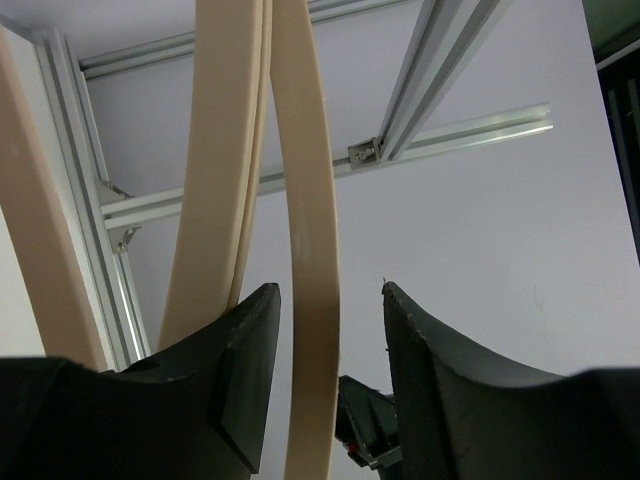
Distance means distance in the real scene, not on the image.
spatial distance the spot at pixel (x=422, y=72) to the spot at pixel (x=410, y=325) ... 21 cm.
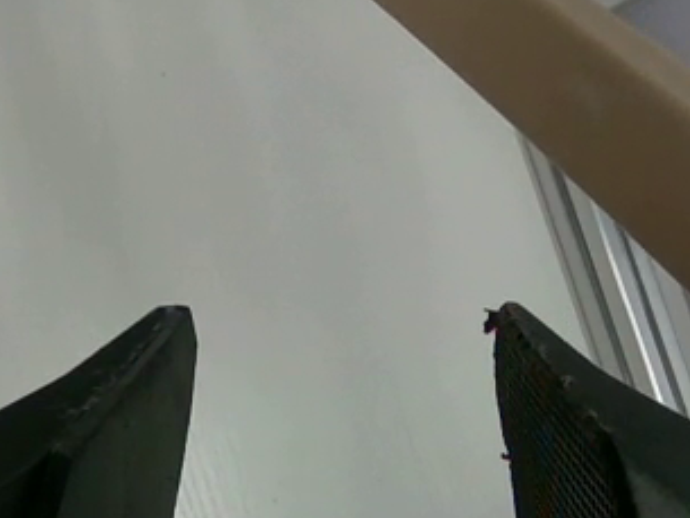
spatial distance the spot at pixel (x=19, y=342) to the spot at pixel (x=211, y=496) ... 12 cm.
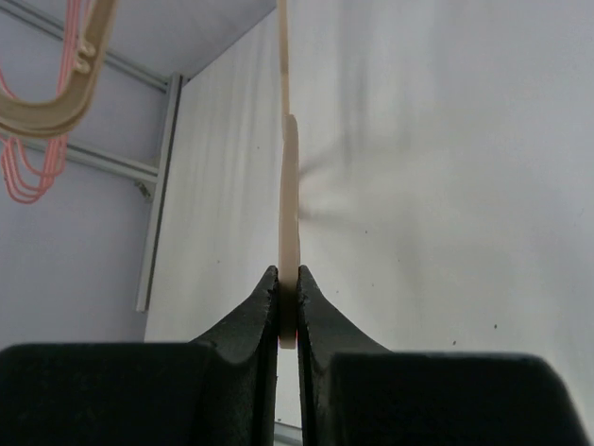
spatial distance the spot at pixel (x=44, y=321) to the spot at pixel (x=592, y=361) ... 81 cm.
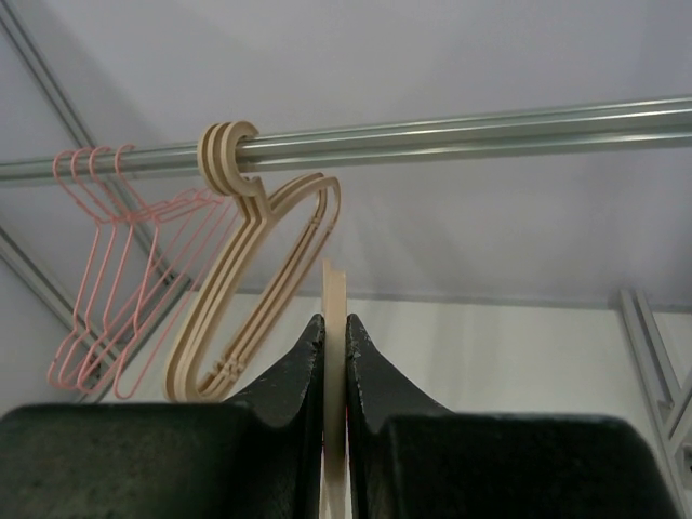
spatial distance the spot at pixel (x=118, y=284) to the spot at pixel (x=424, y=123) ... 89 cm.
